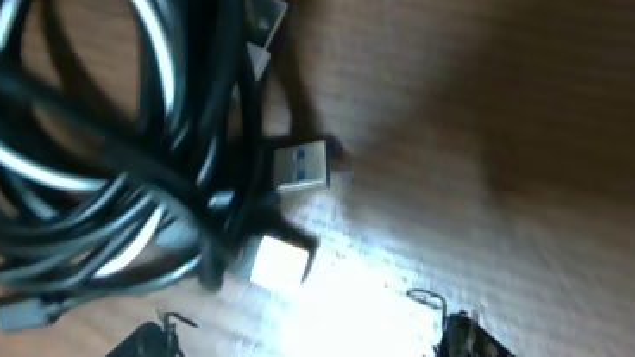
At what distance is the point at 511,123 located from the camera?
12.3cm

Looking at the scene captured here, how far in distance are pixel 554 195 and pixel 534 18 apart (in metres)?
0.038

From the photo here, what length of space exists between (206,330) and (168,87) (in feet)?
0.241

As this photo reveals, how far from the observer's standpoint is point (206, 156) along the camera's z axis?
0.122 metres

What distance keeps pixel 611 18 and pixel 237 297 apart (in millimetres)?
111

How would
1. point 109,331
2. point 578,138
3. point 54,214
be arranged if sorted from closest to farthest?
point 578,138, point 54,214, point 109,331

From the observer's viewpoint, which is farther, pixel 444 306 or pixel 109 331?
pixel 109 331

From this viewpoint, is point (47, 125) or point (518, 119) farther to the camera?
point (47, 125)

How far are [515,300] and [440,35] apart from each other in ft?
0.204

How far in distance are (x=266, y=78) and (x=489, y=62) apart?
0.173 ft

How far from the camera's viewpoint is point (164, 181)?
0.117 meters

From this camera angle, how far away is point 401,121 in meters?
0.131

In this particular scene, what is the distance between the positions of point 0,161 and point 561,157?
5.37 inches

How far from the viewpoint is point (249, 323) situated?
0.153 meters

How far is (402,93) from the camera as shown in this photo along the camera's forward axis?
0.425 feet

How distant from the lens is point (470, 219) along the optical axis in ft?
0.425

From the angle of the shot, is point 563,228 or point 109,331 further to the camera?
point 109,331

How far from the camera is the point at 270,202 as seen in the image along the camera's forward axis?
14.5 centimetres

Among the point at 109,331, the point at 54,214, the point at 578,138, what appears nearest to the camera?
the point at 578,138

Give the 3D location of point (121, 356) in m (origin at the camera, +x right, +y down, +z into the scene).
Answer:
(-0.028, 0.025, 0.079)

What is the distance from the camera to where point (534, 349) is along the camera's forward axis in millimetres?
130

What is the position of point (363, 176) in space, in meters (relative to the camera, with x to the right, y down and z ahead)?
(0.011, 0.000, 0.136)

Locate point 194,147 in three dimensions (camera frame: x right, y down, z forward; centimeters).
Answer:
(-2.7, -0.7, 12.2)
